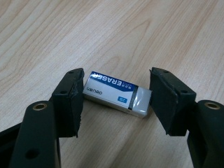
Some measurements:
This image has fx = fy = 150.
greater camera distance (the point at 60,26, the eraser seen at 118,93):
point at 60,26
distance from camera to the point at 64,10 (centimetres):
14
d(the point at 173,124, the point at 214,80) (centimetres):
7
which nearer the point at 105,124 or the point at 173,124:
point at 173,124
